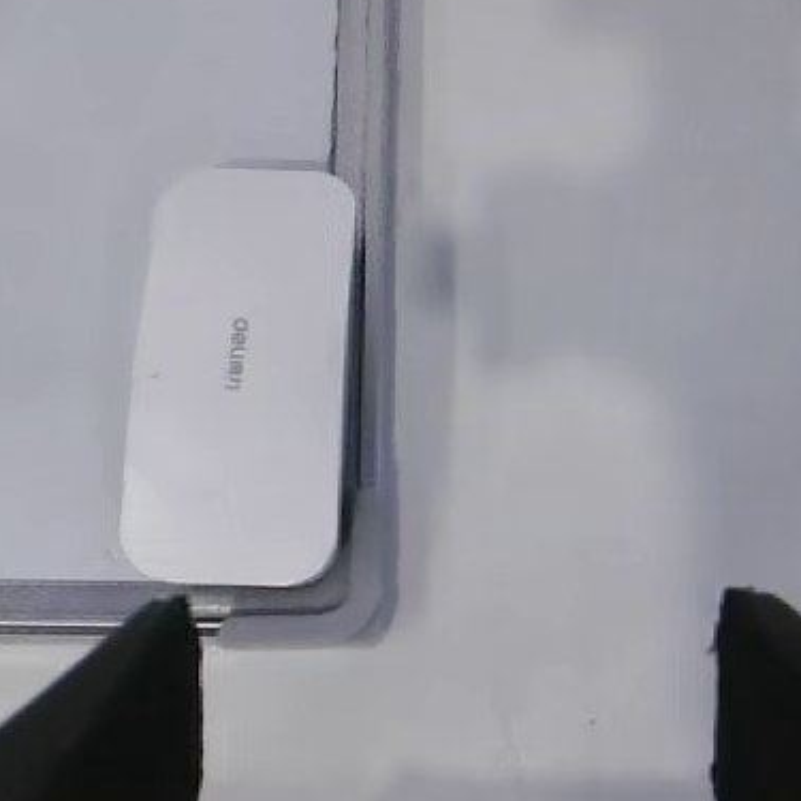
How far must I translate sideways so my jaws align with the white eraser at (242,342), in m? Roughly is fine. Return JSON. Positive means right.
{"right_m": -0.06}
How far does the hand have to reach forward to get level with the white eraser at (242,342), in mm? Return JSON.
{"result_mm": 191}
